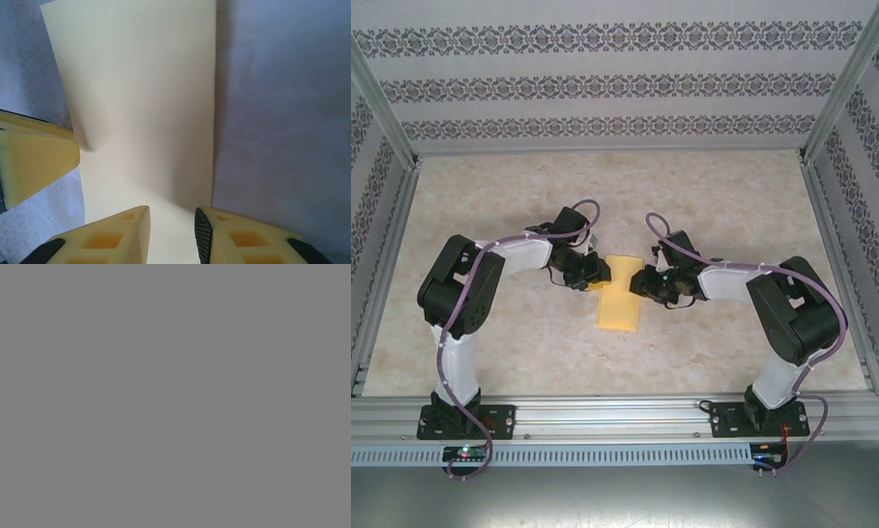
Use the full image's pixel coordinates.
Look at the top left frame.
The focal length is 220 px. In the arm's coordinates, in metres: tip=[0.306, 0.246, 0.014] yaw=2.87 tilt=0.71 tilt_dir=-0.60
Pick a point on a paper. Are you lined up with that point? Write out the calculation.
Paper: at (143, 82)
Spot straight below the gripper: (183, 211)
Error right in the image ≈ -0.021 m
Error up in the image ≈ 0.056 m
Image right, in the arm's axes = (cos(yaw), sin(yaw)) = (cos(2.87), sin(2.87)) = (-0.963, 0.268)
Image up, in the arm's axes = (-sin(yaw), cos(yaw)) = (-0.268, -0.963)
Move = error right · image right + error up · image up = -0.021 · (-0.963, 0.268) + 0.056 · (-0.268, -0.963) = (0.005, -0.060) m
Target = tip + move = (0.306, 0.246) + (0.005, -0.060) = (0.311, 0.186) m
Length of the move = √(0.005² + (-0.060)²) = 0.060 m
Lined up (within 0.02 m)? 0.060 ≥ 0.02, so no
